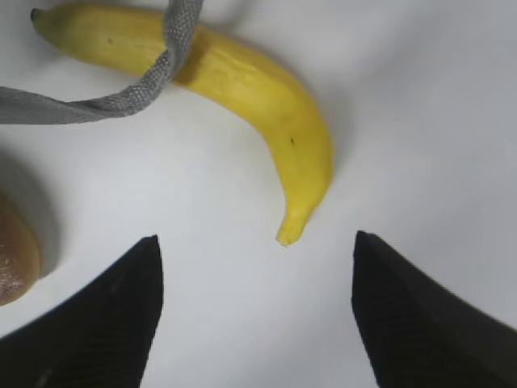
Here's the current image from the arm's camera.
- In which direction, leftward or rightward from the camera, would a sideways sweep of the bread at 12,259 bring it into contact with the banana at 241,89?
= rightward
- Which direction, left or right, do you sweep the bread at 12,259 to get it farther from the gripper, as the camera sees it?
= left
